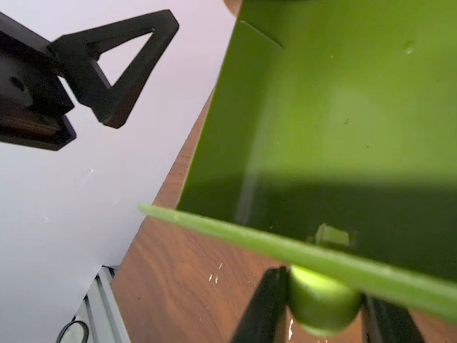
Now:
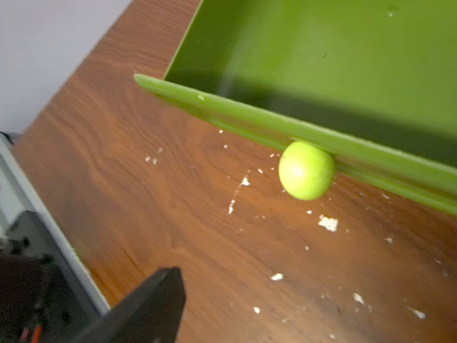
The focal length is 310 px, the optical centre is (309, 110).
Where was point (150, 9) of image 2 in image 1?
hidden
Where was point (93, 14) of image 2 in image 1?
[167, 140]
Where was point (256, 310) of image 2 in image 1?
out of view
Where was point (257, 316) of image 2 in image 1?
out of view
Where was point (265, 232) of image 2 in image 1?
out of view
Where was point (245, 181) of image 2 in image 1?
hidden
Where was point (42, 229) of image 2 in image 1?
out of view
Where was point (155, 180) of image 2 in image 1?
[217, 302]
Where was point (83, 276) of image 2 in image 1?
out of view
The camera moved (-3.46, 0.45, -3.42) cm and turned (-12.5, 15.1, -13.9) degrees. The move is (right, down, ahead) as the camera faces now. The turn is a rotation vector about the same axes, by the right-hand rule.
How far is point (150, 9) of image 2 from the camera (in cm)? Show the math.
In image 1: hidden, so can't triangulate
Depth ≈ 49.2 cm
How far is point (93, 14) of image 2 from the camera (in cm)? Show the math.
In image 1: (167, 140)
Lens distortion: small, but non-square pixels can throw off triangulation
Depth ≈ 51.2 cm
